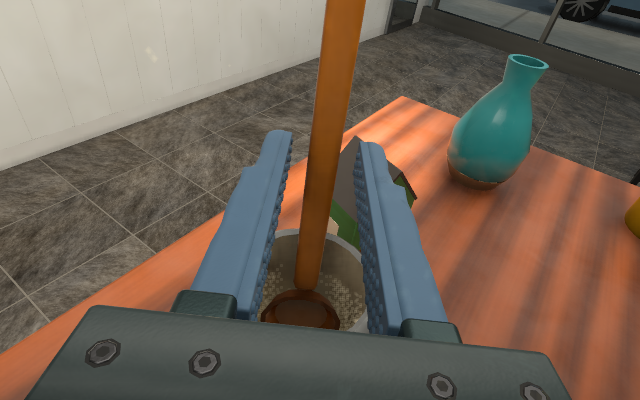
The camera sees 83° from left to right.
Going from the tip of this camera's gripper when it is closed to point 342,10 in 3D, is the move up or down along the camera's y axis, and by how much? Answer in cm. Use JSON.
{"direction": "up", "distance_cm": 4.5}

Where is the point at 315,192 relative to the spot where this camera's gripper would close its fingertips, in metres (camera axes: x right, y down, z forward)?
(-0.004, 0.018, 0.001)

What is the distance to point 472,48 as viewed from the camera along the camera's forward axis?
4.319m

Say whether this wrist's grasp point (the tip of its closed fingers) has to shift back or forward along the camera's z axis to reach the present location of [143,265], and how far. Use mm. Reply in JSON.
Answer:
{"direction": "forward", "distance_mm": 120}

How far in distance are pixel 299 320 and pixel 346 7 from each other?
175 millimetres

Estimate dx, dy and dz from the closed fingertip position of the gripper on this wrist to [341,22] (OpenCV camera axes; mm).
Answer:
(6, -41, -38)

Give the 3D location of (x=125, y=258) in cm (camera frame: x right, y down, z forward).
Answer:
(-76.9, 23.1, 143.6)

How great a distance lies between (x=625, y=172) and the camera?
2.461 metres

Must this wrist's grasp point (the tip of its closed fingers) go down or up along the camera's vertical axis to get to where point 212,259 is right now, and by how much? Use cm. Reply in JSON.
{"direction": "down", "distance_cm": 3.6}

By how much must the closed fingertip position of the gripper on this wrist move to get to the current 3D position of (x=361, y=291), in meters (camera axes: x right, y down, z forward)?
(0.022, 0.073, 0.038)

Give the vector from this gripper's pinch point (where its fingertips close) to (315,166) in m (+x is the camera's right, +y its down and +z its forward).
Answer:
(-0.004, 0.007, -0.006)

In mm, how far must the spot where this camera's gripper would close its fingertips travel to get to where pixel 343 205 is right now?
106

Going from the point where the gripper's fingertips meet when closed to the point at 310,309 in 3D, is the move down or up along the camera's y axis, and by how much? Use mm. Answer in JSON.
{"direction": "down", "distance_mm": 88}

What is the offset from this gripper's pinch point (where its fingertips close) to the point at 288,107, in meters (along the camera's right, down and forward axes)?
(-0.226, -0.638, 2.422)

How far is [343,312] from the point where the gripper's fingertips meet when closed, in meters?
0.121

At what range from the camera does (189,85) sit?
2.393 m

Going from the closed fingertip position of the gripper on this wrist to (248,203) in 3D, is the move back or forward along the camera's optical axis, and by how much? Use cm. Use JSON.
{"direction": "back", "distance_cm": 5.8}

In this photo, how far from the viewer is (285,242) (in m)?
0.211
